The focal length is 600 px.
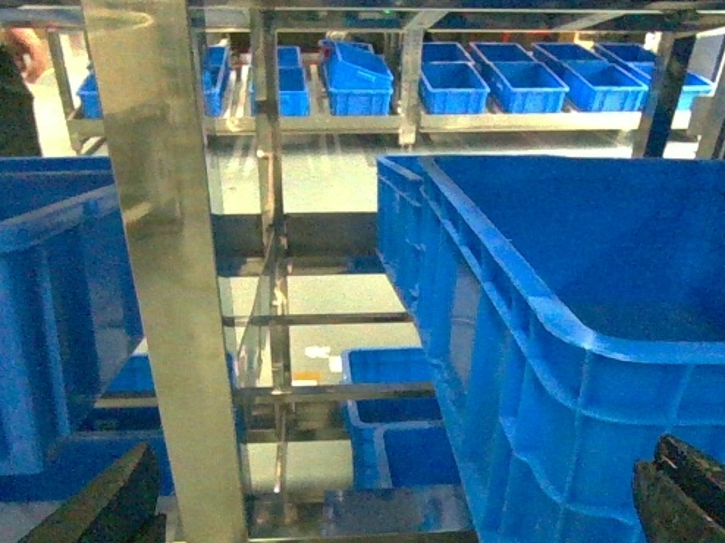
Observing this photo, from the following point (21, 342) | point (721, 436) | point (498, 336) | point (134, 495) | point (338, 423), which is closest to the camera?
point (134, 495)

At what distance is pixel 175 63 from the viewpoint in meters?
0.231

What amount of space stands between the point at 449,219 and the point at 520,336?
20.2 cm

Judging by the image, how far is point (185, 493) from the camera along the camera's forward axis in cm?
32.2

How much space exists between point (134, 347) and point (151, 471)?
53.5 cm

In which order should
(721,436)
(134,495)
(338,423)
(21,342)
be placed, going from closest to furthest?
(134,495), (721,436), (21,342), (338,423)

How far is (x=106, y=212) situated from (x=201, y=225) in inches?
10.71

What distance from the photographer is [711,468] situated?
8.5cm

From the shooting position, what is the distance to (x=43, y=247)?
1.266 feet

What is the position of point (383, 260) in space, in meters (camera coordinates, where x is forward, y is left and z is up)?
(0.899, -0.032, 0.015)

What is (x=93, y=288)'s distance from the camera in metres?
0.479

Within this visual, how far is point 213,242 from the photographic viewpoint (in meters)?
0.262

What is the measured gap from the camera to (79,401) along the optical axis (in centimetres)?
44.3

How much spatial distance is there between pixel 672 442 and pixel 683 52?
3.466 ft

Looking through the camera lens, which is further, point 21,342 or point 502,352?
point 21,342

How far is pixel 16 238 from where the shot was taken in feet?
1.143

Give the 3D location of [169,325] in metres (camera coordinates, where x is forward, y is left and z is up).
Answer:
(0.273, 0.090, -0.025)

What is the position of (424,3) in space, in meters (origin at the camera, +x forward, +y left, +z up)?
(0.771, -0.078, 0.336)

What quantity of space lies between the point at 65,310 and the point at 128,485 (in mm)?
383

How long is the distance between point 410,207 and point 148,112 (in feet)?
1.403

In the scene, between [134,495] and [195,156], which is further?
[195,156]

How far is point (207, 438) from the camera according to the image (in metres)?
0.303
